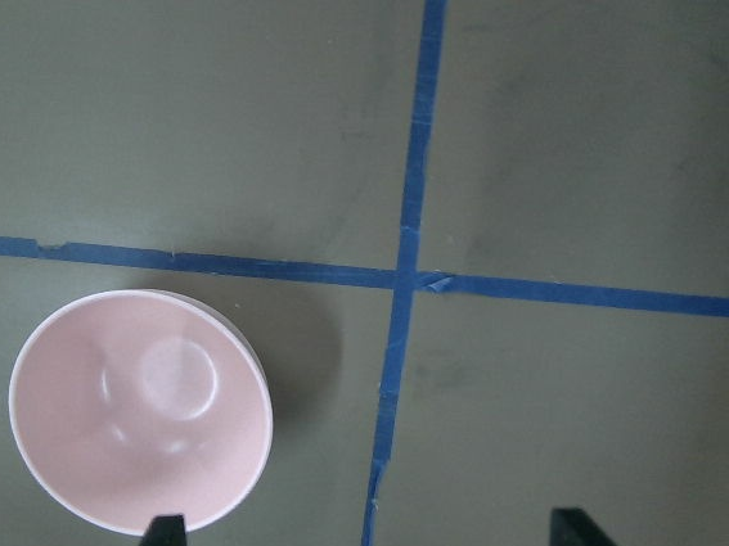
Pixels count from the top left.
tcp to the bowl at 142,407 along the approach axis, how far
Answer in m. ~0.164 m.
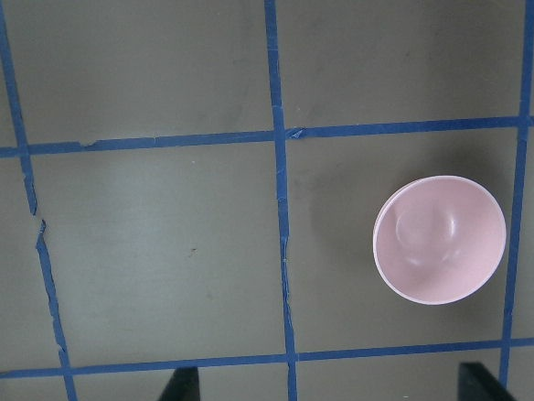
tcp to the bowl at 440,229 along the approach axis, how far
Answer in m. ~0.270 m.
